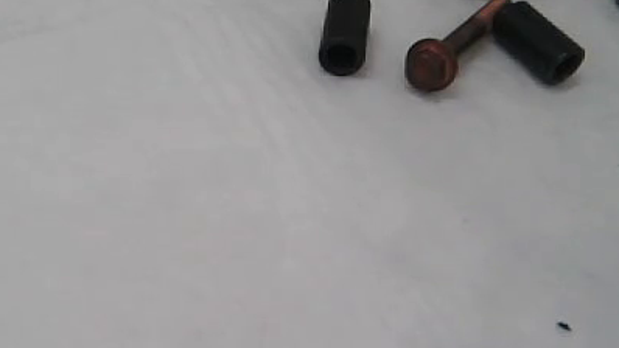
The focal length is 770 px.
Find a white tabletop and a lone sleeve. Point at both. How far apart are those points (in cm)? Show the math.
White tabletop: pixel (16, 171), depth ≈ 25.0 cm
Lone sleeve: pixel (344, 31), depth ≈ 28.7 cm
Offset across the image ≈ 12.5 cm
Depth offset = 28.7 - 25.0 = 3.7 cm
Straight-line distance = sqrt(offset across the image^2 + depth offset^2) = sqrt(12.5^2 + 3.7^2) = 13.0 cm
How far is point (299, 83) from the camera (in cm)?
28.9
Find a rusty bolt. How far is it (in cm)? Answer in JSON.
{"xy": [453, 47], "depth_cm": 29.9}
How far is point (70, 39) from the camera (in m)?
0.292
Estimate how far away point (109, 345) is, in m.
0.215
